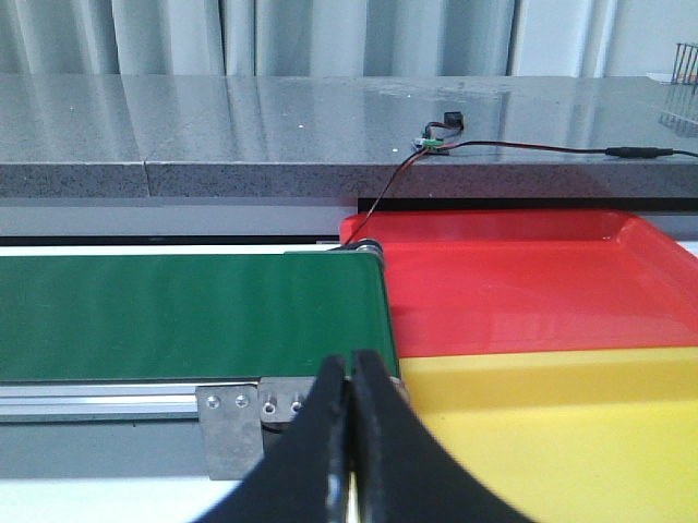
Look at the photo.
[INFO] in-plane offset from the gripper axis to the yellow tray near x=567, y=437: right 13.5 cm, then down 16.0 cm
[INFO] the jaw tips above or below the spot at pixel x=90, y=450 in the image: above
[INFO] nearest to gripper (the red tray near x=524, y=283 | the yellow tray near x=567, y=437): the yellow tray
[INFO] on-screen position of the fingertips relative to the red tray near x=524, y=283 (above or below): below
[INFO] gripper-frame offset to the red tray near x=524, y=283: right 16.7 cm, then down 14.4 cm, then forward 38.0 cm
